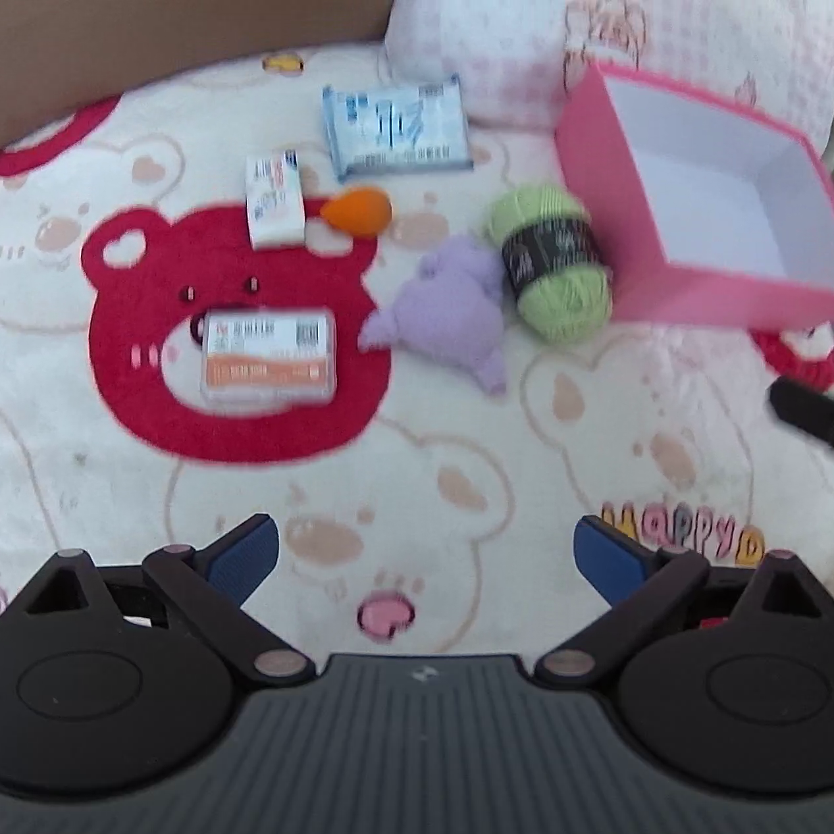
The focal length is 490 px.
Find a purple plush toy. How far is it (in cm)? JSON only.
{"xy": [444, 313], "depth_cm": 32.6}
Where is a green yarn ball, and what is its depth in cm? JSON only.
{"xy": [565, 304], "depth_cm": 31.7}
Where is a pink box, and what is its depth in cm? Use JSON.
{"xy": [719, 215], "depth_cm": 42.5}
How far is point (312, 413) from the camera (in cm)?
32.6
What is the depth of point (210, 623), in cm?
6.8
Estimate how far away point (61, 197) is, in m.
0.320
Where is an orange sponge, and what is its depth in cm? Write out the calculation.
Location: (360, 212)
Edges: (333, 228), (389, 200)
Apparent span = sqrt((389 - 333)^2 + (228 - 200)^2) = 63 px
Physical span ≈ 4.6 cm
Depth = focal length * physical span / apparent span = 490 * 4.6 / 63 = 35.8 cm
